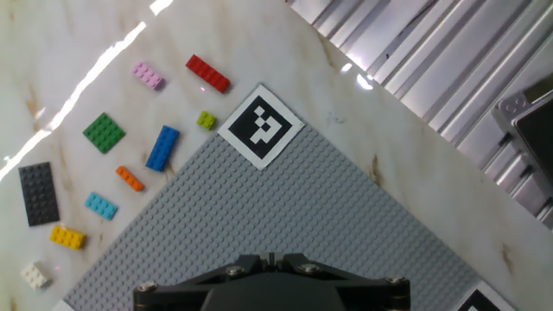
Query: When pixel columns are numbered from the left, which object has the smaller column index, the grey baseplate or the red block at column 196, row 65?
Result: The red block
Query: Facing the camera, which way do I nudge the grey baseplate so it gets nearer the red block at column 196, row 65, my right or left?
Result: Right
